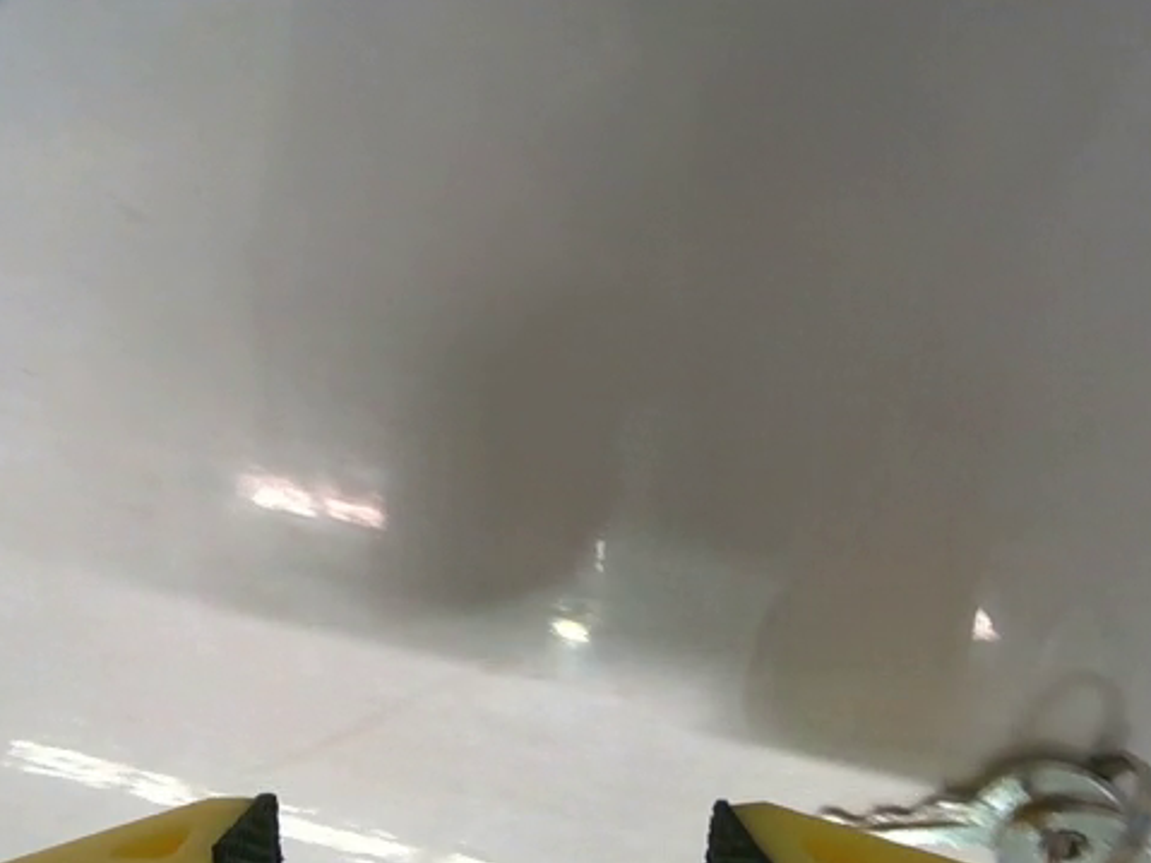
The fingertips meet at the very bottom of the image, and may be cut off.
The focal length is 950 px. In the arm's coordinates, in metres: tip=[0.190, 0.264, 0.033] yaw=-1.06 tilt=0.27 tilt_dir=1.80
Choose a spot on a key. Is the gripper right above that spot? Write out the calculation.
Key: at (1056, 811)
Going straight down, the gripper lands at: (537, 726)
Gap right in the picture ≈ 0.055 m
Gap up in the picture ≈ -0.001 m
Picture right, in the arm's axes = (cos(yaw), sin(yaw)) = (cos(-1.06), sin(-1.06)) = (0.489, -0.872)
Picture up, in the arm's axes = (-sin(yaw), cos(yaw)) = (0.872, 0.489)
Move = gap right × picture right + gap up × picture up = 0.055 × (0.489, -0.872) + (-0.001) × (0.872, 0.489) = (0.026, -0.048) m
Goal = tip + move = (0.190, 0.264) + (0.026, -0.048) = (0.216, 0.216) m
Distance to move = √(0.026² + (-0.048)²) = 0.055 m
Lined up (within 0.02 m)? 0.055 ≥ 0.02, so no
